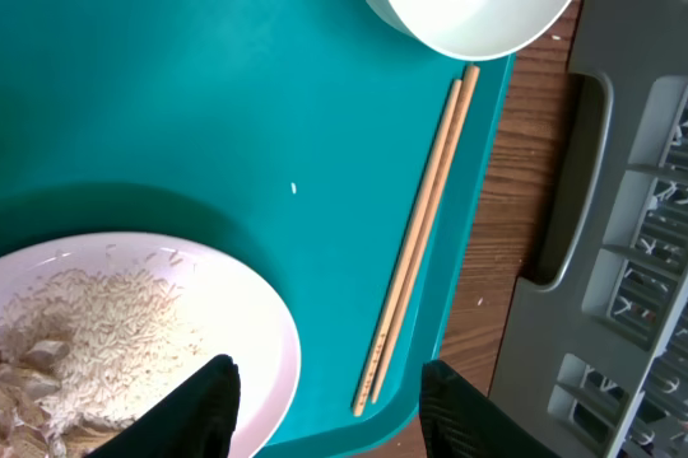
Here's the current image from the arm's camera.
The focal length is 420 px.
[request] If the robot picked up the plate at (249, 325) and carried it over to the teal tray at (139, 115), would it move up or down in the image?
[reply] up
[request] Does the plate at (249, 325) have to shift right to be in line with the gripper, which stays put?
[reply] yes
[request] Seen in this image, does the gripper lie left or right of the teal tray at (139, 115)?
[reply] right
